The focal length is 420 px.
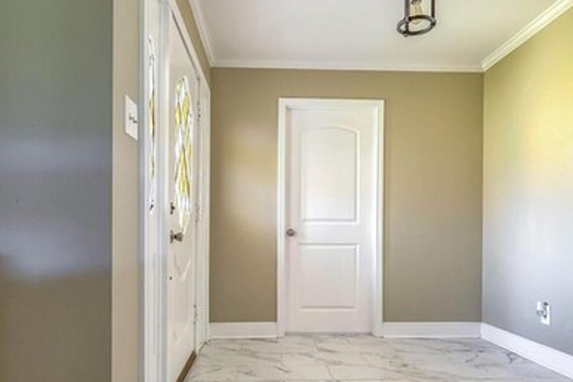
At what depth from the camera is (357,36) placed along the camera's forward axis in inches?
127

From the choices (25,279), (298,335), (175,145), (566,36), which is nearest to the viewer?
(25,279)

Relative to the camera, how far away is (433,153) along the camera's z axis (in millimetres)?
3727

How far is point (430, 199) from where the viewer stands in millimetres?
3675

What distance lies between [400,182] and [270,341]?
5.70 feet

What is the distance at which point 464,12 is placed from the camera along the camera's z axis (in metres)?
2.96

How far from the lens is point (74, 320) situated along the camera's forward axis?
117 centimetres

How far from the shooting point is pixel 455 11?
293cm

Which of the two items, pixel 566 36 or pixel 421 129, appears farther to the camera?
pixel 421 129

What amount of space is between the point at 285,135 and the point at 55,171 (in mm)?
2573

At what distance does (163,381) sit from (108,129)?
1.25 metres

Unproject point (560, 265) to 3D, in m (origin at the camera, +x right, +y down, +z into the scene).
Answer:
(1.76, 0.49, 2.71)

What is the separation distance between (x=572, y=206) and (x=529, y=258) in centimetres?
53

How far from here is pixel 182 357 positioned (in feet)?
7.98

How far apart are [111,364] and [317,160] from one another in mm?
2777

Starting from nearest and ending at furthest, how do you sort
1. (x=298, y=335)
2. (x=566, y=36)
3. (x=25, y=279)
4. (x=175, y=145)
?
(x=25, y=279) → (x=175, y=145) → (x=566, y=36) → (x=298, y=335)

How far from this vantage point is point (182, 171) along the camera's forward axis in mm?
2592

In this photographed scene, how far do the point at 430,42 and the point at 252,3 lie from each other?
1415 millimetres

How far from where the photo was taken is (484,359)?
113 inches

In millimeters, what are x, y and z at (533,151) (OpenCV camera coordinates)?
(1749, -260, 3084)

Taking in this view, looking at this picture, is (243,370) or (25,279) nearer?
(25,279)

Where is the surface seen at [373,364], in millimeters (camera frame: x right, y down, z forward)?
(584, 1170, 2716)

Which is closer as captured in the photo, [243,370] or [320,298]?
[243,370]
